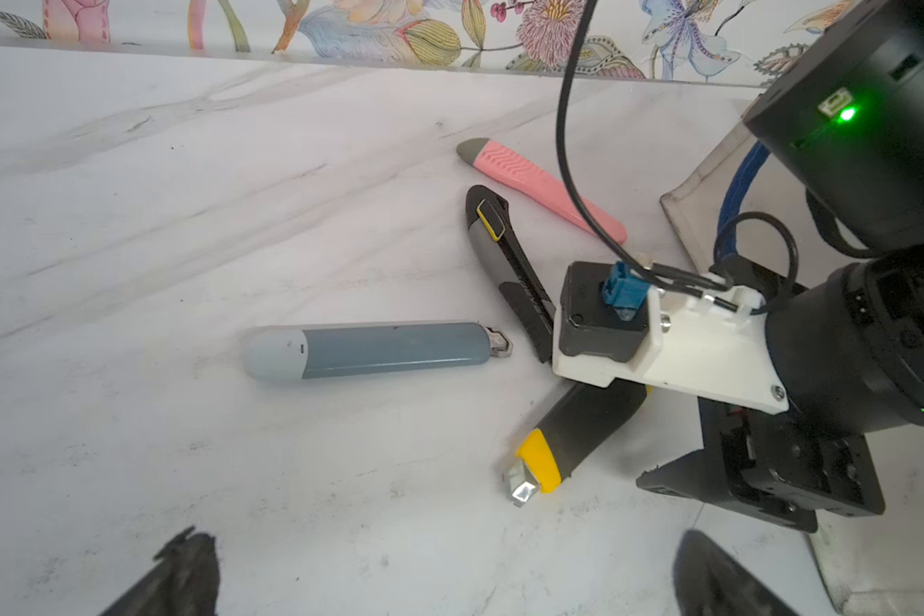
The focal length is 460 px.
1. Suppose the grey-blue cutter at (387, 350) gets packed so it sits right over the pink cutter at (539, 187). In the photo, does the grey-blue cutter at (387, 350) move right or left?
right
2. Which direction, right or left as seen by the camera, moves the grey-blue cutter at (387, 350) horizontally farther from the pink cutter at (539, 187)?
left
